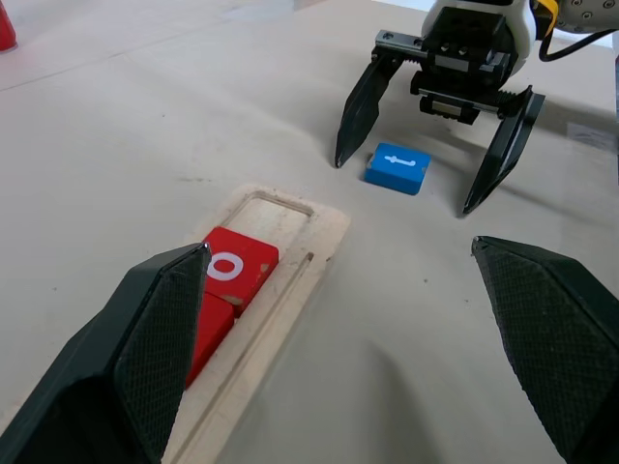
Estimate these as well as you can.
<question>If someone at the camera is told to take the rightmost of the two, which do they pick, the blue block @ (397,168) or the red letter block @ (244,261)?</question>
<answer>The blue block</answer>
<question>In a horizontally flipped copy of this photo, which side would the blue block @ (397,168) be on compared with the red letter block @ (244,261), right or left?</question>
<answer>Left</answer>
